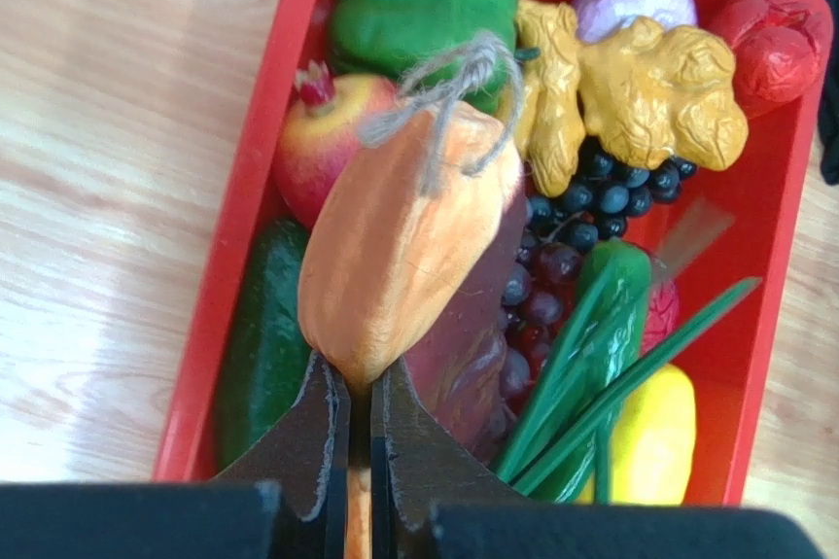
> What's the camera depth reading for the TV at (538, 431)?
can't see any TV
